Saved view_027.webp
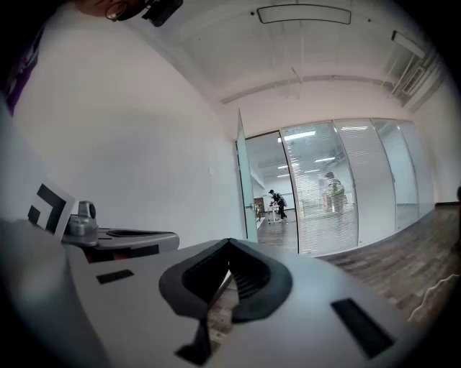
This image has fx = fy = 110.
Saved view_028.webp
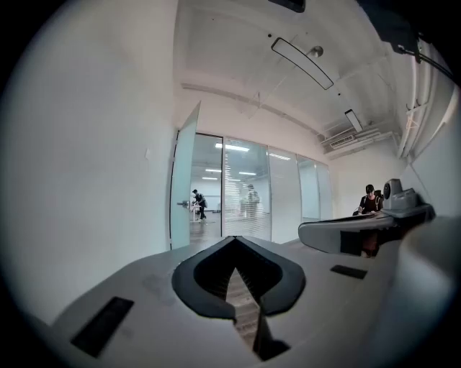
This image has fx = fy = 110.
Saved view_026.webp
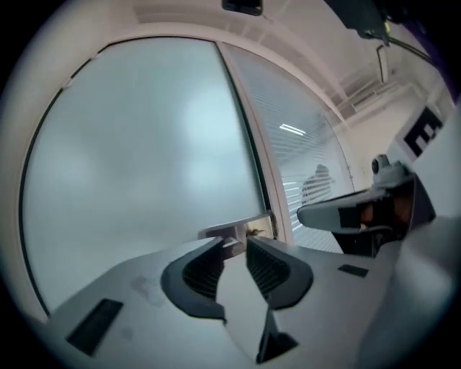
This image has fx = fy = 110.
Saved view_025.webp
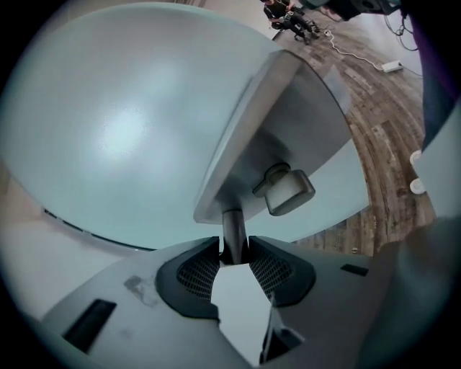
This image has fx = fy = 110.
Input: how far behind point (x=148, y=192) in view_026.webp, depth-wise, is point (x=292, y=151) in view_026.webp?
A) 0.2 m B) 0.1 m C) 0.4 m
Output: A) 0.2 m
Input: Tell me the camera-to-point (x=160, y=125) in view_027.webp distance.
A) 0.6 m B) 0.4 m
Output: A) 0.6 m
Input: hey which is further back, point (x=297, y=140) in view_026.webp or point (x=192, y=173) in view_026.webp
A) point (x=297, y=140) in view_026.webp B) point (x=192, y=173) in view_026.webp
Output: A) point (x=297, y=140) in view_026.webp
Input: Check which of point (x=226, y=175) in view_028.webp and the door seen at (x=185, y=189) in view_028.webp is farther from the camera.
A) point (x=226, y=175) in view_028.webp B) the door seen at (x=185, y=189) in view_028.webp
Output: A) point (x=226, y=175) in view_028.webp
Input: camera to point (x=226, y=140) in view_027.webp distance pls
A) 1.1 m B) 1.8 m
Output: B) 1.8 m
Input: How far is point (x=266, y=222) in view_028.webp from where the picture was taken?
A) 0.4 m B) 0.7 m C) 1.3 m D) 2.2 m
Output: D) 2.2 m
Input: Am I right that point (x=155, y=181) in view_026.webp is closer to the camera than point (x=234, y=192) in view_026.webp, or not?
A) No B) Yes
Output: B) Yes
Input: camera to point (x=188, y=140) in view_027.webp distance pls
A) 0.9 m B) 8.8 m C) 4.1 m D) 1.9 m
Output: A) 0.9 m
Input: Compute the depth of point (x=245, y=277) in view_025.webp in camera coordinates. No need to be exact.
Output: 0.5 m.
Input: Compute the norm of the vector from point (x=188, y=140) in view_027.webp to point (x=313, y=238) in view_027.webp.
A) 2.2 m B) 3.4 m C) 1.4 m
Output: A) 2.2 m
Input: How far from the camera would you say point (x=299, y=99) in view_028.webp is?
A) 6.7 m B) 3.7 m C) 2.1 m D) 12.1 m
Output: C) 2.1 m
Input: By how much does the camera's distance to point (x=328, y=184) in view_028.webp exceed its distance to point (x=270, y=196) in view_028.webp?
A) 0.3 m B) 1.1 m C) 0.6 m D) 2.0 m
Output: B) 1.1 m
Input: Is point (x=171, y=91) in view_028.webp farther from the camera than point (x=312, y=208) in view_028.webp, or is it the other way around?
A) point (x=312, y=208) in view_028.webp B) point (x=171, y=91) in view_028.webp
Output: A) point (x=312, y=208) in view_028.webp
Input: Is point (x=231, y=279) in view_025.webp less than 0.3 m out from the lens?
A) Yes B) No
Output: B) No
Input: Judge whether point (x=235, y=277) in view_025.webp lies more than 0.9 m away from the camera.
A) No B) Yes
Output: A) No
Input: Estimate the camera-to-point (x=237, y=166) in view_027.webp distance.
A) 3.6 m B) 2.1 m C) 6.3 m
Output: B) 2.1 m
